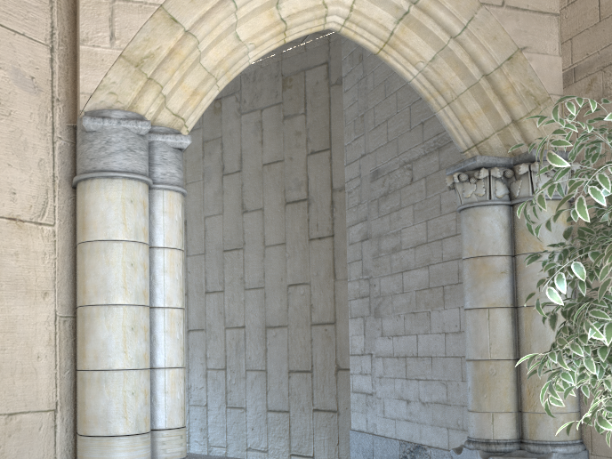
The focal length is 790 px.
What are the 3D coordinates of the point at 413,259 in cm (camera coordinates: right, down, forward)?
(67, 19, 495)

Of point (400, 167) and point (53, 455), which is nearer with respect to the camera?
point (53, 455)

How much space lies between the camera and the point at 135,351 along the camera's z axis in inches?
110

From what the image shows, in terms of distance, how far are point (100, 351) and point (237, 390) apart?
3.95 metres

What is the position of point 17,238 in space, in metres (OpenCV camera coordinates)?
(-1.01, 0.03, 2.75)

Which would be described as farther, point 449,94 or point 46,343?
point 449,94

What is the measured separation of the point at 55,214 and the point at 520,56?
6.99 feet

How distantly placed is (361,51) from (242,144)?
1485 millimetres

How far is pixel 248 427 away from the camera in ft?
21.1

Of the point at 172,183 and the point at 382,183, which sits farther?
the point at 382,183

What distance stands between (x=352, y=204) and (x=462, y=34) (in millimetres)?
2463

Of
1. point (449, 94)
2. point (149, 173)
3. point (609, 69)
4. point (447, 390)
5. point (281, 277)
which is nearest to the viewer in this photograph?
point (149, 173)

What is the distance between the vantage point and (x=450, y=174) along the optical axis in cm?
379

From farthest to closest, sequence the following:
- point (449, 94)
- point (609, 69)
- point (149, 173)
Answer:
point (449, 94) > point (609, 69) > point (149, 173)

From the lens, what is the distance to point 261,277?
6.52 m

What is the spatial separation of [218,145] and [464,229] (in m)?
3.78

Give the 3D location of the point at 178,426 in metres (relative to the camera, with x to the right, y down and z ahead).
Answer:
(-0.49, 0.76, 2.97)

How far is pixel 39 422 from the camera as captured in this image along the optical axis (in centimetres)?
274

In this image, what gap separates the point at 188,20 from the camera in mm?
3106

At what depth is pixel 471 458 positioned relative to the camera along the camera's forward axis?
11.4 ft

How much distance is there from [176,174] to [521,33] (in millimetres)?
1689

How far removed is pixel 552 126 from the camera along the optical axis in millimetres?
3622

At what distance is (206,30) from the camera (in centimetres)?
313
